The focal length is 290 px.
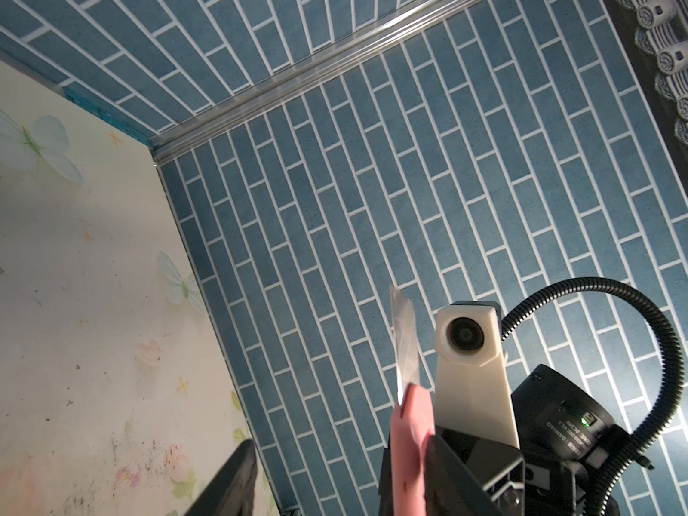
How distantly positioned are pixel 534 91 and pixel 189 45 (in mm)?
570

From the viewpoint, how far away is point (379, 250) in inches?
21.75

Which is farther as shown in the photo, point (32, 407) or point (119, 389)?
point (119, 389)

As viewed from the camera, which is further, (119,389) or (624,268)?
(624,268)

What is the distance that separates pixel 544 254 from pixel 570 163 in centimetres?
15.2

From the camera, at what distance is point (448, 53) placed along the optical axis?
56.4 centimetres

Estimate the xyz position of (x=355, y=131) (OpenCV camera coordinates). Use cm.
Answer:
(2.0, -22.1, 57.4)

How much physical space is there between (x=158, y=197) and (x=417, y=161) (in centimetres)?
46.7

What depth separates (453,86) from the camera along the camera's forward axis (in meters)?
0.56

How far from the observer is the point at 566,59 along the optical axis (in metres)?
0.54

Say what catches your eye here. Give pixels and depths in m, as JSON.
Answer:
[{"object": "pink handle", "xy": [410, 446], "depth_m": 0.094}]

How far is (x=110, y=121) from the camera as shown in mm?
486

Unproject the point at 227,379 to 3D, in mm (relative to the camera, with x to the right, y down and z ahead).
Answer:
(-206, 202, 494)

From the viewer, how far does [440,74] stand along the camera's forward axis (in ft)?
1.85

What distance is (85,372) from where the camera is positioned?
27.6 centimetres

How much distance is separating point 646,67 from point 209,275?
2.791 ft

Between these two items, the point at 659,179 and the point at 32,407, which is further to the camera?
the point at 659,179

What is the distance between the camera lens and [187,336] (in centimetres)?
44.0
